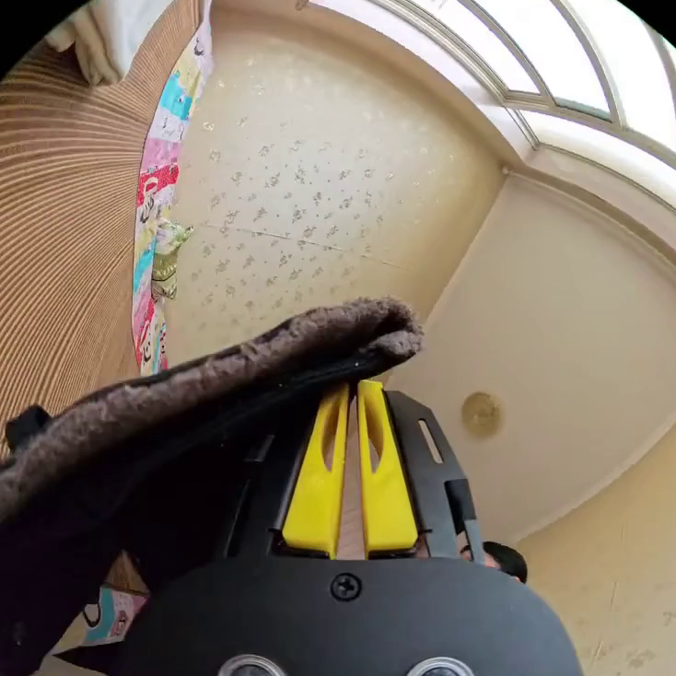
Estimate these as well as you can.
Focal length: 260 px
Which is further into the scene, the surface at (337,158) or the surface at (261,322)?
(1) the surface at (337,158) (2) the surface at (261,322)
2
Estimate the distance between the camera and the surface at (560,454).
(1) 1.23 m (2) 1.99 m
2
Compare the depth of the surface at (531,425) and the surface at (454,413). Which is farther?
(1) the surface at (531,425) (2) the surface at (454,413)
2
